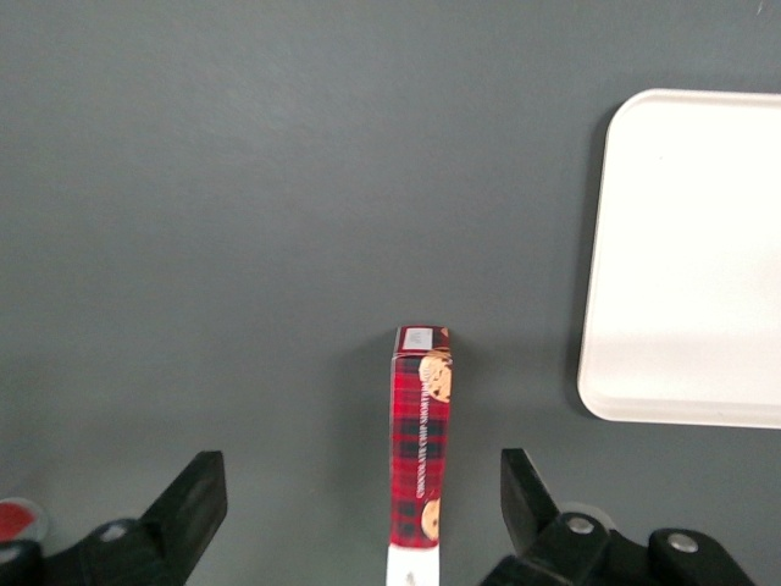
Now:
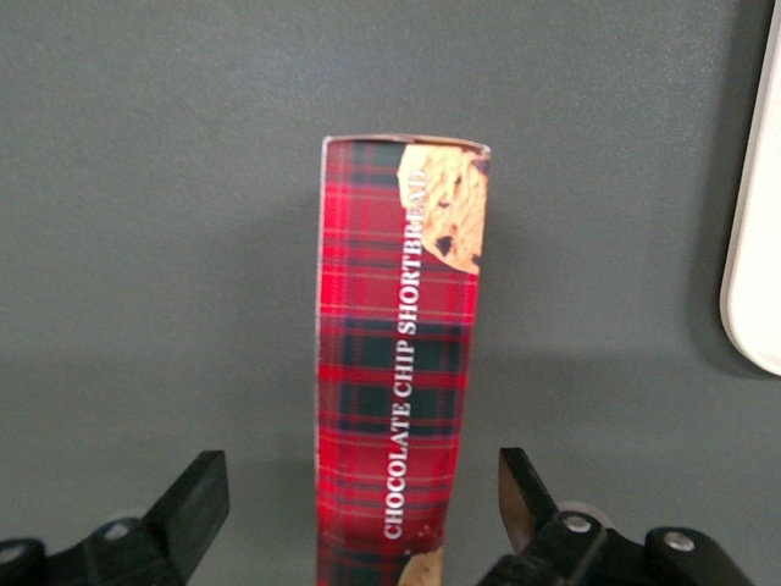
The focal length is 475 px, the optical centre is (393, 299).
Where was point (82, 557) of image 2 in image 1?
on the gripper
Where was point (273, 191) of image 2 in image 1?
[353, 340]
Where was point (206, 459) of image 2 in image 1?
on the gripper
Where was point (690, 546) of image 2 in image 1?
on the gripper
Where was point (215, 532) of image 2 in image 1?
on the gripper
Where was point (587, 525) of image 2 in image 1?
on the gripper
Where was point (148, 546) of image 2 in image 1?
on the gripper
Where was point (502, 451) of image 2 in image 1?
on the gripper
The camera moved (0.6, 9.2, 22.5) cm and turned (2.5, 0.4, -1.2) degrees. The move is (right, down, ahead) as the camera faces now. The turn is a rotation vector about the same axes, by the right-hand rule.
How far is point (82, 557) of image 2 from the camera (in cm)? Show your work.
In image 1: it moves with the camera, so can't triangulate
Depth by eye ≈ 9.9 cm
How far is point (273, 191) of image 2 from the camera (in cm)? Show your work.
In image 1: (353, 340)
Lens distortion: small
With the camera's turn undone = (353, 340) rotated by (-2.5, -0.4, 1.2) degrees = (348, 360)
Parallax in y = 360 - 191 = 169 px
Pixels from centre = 360 - 299 = 61 px
Depth = (focal length × move down - pixels from centre × move ahead) / parallax = (475 × 9.2 - 61 × 22.5) / 169 = (4370 - 1372.5) / 169 = 2997.5 / 169 = 17.7 cm
